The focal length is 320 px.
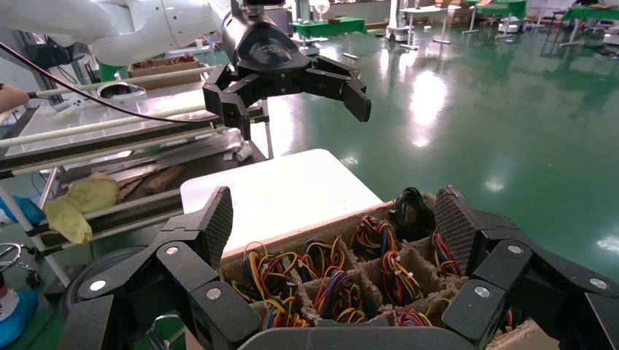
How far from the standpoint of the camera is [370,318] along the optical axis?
42.1 centimetres

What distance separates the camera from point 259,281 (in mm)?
439

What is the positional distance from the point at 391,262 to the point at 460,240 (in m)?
0.317

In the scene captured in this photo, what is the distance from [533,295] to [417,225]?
0.470m

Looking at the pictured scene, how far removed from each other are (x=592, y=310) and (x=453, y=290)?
0.378 meters

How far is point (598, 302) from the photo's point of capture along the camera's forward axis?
0.260 ft

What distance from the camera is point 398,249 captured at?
0.506m

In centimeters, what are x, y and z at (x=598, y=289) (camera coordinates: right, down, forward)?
(7.6, 2.9, 8.4)

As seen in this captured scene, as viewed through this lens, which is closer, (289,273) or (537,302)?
(537,302)

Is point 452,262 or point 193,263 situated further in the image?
point 452,262

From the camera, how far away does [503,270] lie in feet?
0.287

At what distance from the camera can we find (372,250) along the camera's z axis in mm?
514

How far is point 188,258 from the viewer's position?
9.5 centimetres

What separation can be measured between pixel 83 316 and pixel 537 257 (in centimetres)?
12.6

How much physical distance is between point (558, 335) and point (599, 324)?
0.020 meters

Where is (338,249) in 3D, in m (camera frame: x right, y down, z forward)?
(0.042, 0.110, 0.498)

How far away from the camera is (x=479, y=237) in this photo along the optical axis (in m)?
0.112

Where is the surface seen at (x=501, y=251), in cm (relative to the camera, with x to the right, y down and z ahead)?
(5.8, 2.2, 9.6)

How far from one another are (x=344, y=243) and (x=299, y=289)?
11.1 cm

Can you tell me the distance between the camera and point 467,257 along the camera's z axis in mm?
118
